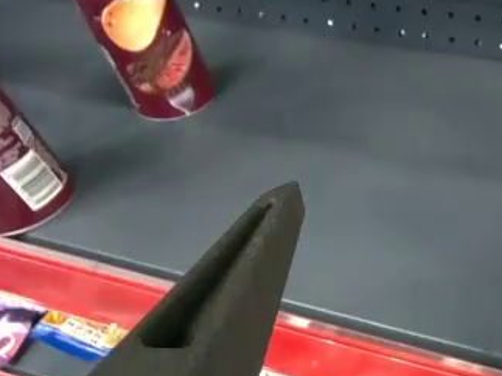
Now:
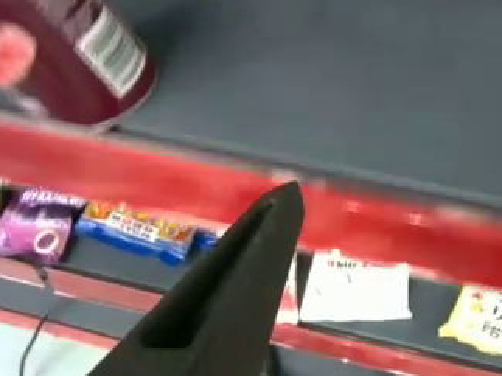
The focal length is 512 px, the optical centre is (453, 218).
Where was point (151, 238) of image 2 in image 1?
[98, 344]
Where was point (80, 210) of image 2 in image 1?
[40, 315]
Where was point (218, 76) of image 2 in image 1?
[120, 201]
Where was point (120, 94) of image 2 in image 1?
[32, 210]
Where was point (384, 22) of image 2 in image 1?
[261, 165]
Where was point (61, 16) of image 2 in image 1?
out of view
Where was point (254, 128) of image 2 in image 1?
[133, 241]
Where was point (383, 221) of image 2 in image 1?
hidden
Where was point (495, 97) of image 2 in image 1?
[327, 224]
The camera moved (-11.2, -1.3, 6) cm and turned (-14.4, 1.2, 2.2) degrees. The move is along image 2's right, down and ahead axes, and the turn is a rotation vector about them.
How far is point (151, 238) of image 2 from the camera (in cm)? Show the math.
Same point in image 1: (98, 344)
Lens distortion: small
Without the rotation = (98, 344) rotated by (14.4, -1.2, -2.2) degrees = (96, 227)
Shift in x = 96 − 151 = -55 px
Pixels from centre = 96 − 453 = -357 px
Depth = (focal length × move right − pixels from centre × move ahead) ÷ shift = (512 × (-11.2) − (-357) × 6) ÷ (-55) = (-5734.4 − (-2142)) ÷ (-55) = -3592.4 ÷ (-55) = 65.3 cm
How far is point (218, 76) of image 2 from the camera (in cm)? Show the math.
Same point in image 1: (120, 201)
Lens distortion: small
Without the rotation = (120, 201) rotated by (14.4, -1.2, -2.2) degrees = (88, 81)
Shift in x = 88 − 218 = -130 px
Pixels from centre = 88 − 453 = -365 px
Depth = (focal length × move right − pixels from centre × move ahead) ÷ shift = (512 × (-11.2) − (-365) × 6) ÷ (-130) = (-5734.4 − (-2190)) ÷ (-130) = -3544.4 ÷ (-130) = 27.3 cm
